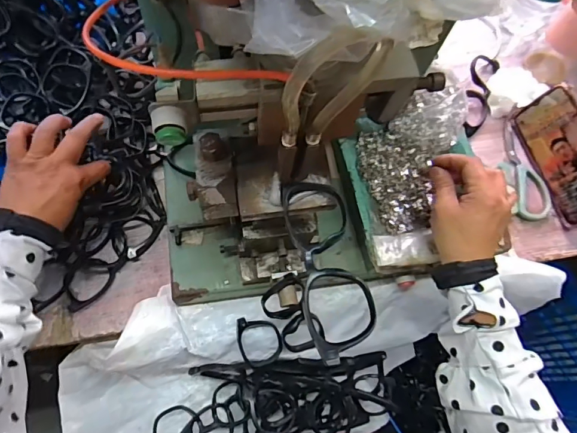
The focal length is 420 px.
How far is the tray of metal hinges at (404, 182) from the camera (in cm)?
46.5
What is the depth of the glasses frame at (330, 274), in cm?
29.9
